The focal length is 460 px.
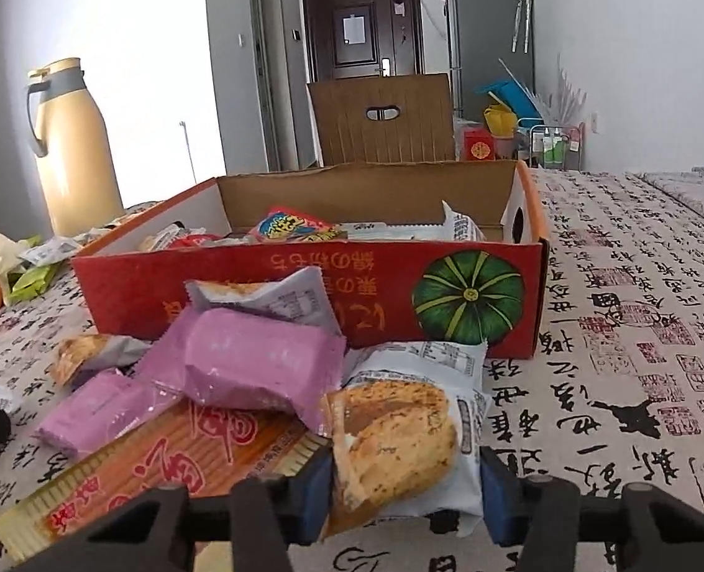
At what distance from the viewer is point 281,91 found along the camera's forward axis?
3885 millimetres

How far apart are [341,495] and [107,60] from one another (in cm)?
334.2

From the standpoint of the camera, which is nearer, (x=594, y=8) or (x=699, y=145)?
(x=699, y=145)

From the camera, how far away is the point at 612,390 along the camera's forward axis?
207 mm

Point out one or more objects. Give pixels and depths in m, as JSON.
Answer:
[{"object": "red cardboard box", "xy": [378, 276], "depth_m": 0.241}, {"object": "bread packet", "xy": [404, 447], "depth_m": 0.124}, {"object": "calligraphy-print cloth", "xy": [684, 347], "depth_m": 0.228}]

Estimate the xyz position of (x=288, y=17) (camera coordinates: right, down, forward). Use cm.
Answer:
(-67.2, -258.7, 387.3)

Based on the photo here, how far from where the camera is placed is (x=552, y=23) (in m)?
2.11

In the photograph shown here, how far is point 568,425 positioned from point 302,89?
467.0 centimetres

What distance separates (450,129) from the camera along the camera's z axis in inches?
48.42

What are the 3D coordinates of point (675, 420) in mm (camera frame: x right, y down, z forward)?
(156, 61, 177)

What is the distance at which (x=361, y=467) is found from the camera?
12.1 cm

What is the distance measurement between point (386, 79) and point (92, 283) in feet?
3.65

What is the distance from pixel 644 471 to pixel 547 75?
9.097 feet

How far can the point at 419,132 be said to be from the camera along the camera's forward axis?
122.9cm

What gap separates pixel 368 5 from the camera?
412.8cm

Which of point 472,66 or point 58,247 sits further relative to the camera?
point 472,66

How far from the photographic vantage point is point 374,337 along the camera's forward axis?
260 millimetres

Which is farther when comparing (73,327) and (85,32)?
(85,32)
